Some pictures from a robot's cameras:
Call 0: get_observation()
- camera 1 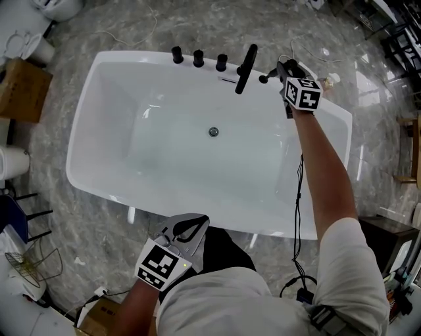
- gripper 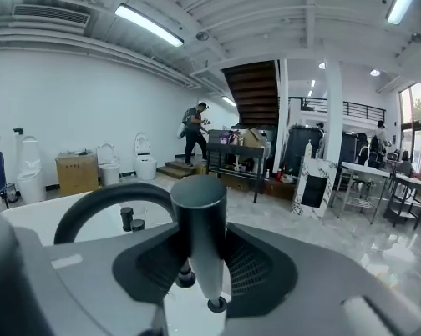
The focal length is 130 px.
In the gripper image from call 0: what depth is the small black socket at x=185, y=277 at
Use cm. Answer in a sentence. The small black socket at x=185, y=277 has a depth from the camera of 26cm.
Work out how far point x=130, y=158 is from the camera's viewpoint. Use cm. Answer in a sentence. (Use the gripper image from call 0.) The camera is separated from point x=130, y=158 by 263cm.
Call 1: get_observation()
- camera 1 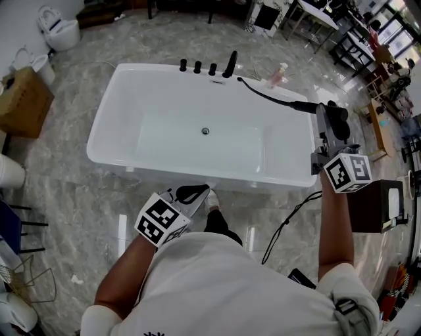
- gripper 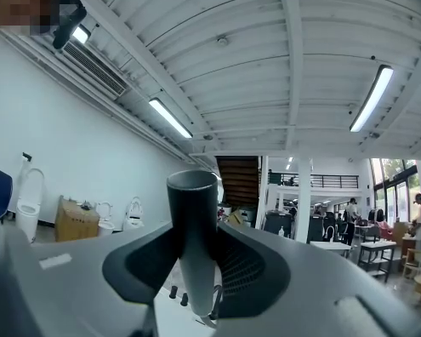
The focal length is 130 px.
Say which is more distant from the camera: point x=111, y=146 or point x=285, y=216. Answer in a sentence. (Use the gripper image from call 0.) Given point x=111, y=146 and point x=285, y=216, the farther one from the lens is point x=111, y=146.
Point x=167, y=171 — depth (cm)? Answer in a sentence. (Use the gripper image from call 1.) The estimated depth of point x=167, y=171 from the camera is 400cm.
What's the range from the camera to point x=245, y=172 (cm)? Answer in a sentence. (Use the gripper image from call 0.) The estimated depth of point x=245, y=172 from the camera is 236cm.
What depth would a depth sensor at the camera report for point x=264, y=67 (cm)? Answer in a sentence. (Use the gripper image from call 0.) Looking through the camera, point x=264, y=67 is about 229cm away.
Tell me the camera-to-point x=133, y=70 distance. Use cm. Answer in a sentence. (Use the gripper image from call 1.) The camera is separated from point x=133, y=70 by 150cm.
